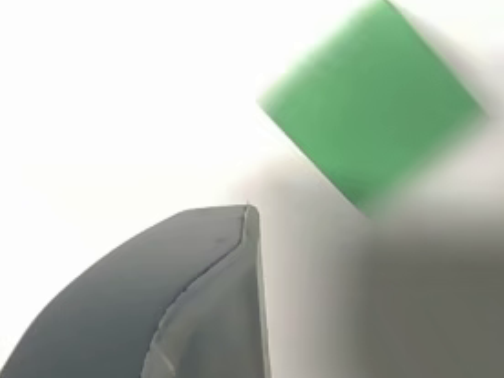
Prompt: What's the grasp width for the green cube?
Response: approximately 0.039 metres

